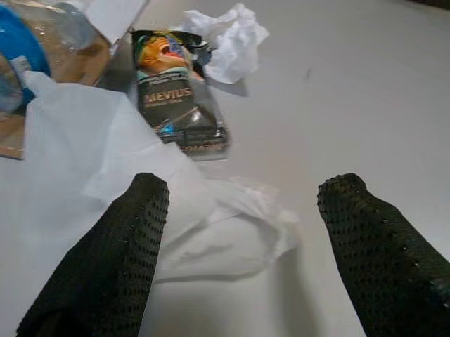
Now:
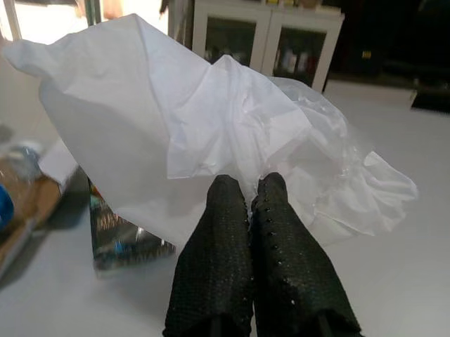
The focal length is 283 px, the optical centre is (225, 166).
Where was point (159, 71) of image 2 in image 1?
out of view
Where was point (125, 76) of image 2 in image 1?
out of view
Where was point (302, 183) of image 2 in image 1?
out of view
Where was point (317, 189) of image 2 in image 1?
out of view
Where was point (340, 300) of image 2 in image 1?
on the gripper
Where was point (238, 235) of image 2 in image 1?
on the gripper
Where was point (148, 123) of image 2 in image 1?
out of view
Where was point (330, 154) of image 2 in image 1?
out of view
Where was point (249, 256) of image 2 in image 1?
on the gripper
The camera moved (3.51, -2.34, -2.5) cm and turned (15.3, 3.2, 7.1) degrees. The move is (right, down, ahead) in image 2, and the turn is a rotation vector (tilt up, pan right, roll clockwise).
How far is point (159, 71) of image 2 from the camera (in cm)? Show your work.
In image 1: out of view, so can't triangulate
Estimated depth ~ 10.9 cm
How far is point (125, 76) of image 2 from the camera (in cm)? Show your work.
In image 1: out of view, so can't triangulate
Estimated depth ~ 11.0 cm
